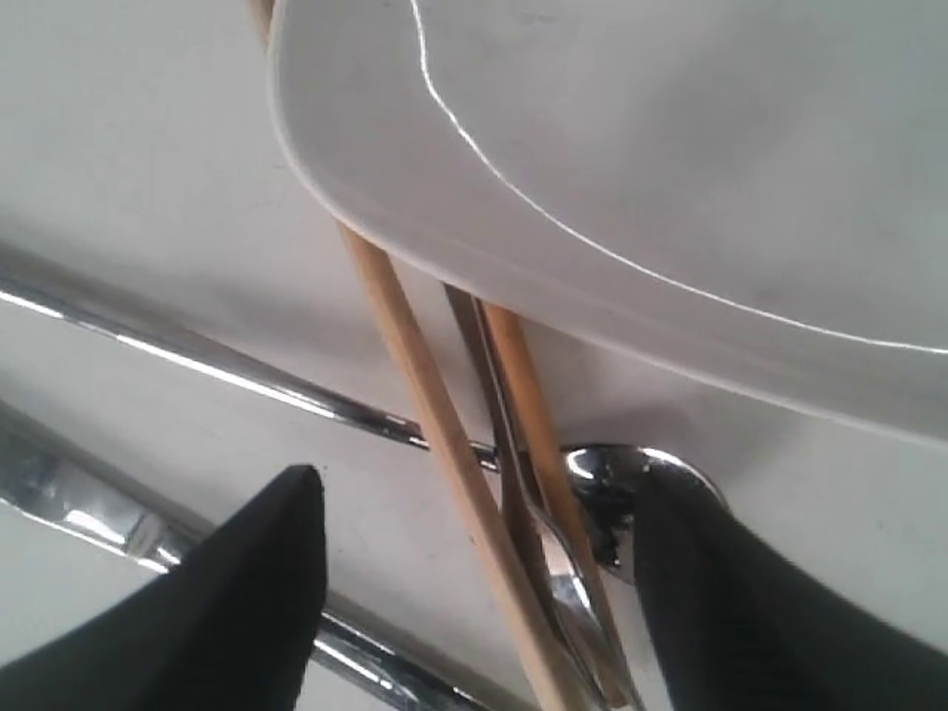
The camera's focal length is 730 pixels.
Along the tool axis, the plate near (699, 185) sits beyond the tool tip by 7 centimeters.
In the gripper's camera frame, the direction toward the plate is up.
Aligning the TCP with the wooden chopstick near (538, 428) requires a shift to the right.
Measured against the claw, the plate lies right.
